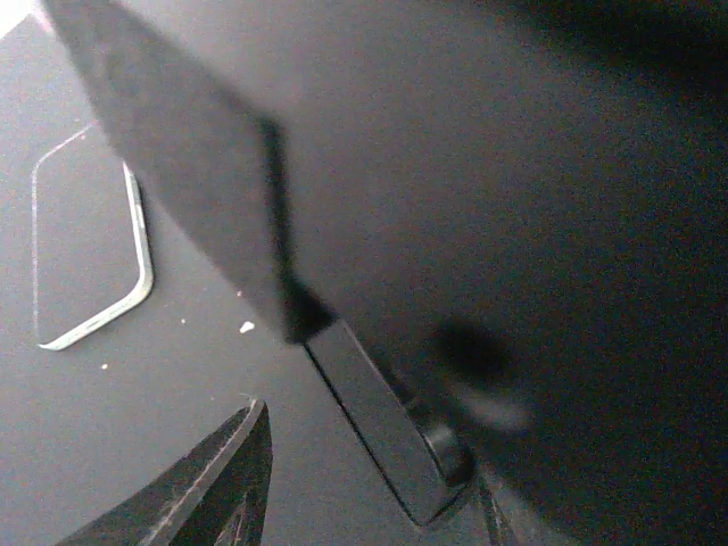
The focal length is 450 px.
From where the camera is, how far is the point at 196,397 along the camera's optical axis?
189 millimetres

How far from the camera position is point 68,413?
211 millimetres

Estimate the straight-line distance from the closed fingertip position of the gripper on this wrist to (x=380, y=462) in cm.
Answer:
6.1

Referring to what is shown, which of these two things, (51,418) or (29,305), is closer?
(51,418)

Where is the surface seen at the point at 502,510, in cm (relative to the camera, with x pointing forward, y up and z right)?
(7.0, -3.7, 2.2)

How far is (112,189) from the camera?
25.8 centimetres

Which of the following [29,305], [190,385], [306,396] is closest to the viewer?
[306,396]

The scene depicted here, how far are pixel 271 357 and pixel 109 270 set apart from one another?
0.111 m

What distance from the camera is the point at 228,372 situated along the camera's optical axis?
18.9 cm

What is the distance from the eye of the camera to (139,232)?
0.235 meters

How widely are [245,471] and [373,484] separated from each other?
0.287ft

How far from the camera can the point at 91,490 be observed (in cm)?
18.9

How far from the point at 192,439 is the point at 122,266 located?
10.2 centimetres

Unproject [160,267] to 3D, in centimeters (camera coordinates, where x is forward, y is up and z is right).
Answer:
(22.9, 0.4, -10.5)

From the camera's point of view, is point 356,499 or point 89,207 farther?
point 89,207

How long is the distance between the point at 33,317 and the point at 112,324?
0.205ft

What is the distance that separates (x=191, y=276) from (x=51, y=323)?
83 millimetres

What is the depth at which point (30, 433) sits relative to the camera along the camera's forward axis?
214 mm

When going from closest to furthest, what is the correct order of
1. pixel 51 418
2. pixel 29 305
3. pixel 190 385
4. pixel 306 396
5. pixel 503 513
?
pixel 503 513 → pixel 306 396 → pixel 190 385 → pixel 51 418 → pixel 29 305

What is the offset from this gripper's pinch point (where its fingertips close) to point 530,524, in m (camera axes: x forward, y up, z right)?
(-0.038, 0.001, 0.021)

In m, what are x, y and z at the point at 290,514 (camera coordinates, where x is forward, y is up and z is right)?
(0.156, -0.084, -0.026)

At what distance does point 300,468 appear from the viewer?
0.162 m

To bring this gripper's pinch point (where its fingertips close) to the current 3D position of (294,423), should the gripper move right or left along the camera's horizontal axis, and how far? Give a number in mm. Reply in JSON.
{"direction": "left", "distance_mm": 28}

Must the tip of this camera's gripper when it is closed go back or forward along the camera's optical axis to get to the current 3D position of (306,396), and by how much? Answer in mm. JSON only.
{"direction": "forward", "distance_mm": 77}

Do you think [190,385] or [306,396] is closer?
[306,396]

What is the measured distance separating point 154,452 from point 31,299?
139mm

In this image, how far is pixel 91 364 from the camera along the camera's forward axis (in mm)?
218
